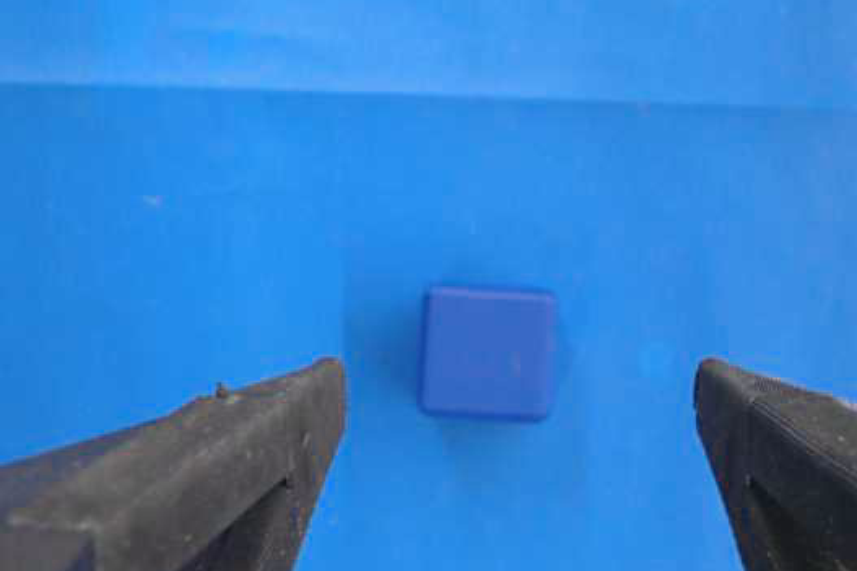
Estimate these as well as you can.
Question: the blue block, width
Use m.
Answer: 0.040 metres

